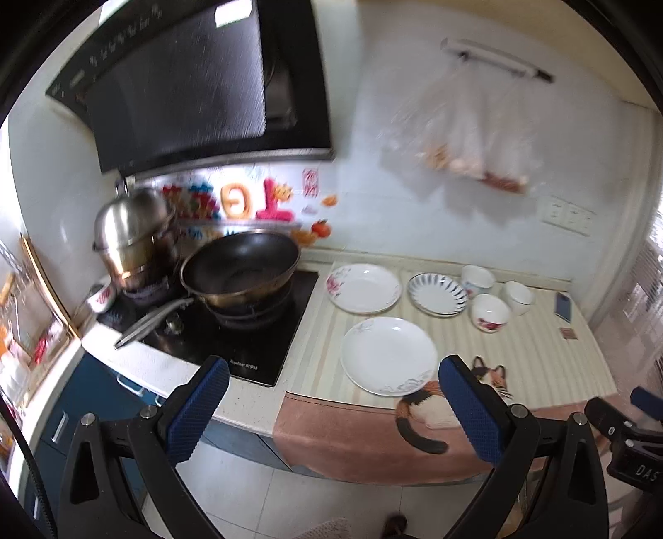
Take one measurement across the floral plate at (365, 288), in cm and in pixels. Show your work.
Actual size ~ 21.4 cm
Edge pixels: (326, 289), (401, 289)
Size in pixels = 401 - 326 = 75 px
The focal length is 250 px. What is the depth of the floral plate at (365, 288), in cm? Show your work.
Depth = focal length * actual size / size in pixels = 250 * 21.4 / 75 = 71.3 cm
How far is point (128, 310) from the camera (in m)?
0.628
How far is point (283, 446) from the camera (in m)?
0.423
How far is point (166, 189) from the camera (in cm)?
74.9
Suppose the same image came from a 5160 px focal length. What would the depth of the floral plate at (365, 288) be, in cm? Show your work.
Depth = focal length * actual size / size in pixels = 5160 * 21.4 / 75 = 1472.3 cm
